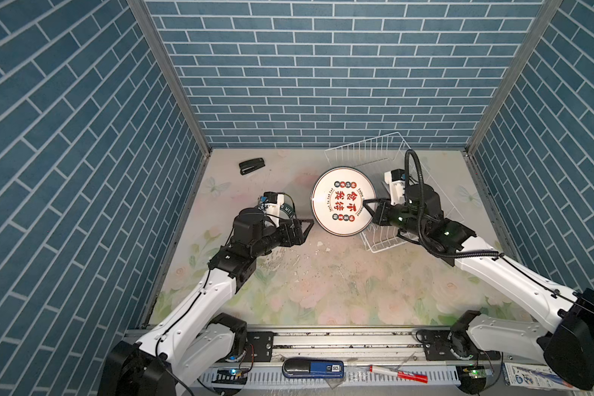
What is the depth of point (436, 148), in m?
1.28
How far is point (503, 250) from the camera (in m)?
0.95
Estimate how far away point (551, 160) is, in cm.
82.2
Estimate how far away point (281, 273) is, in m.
0.89
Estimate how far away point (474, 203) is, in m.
1.07
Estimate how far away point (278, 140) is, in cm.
124.2
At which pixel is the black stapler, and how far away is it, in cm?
(254, 164), 114.7 cm
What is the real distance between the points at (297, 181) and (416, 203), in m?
0.62
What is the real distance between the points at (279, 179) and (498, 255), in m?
0.81
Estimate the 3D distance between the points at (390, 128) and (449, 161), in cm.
29.5
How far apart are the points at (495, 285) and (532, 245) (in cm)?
53.9
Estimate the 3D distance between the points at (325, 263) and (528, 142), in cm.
78.3
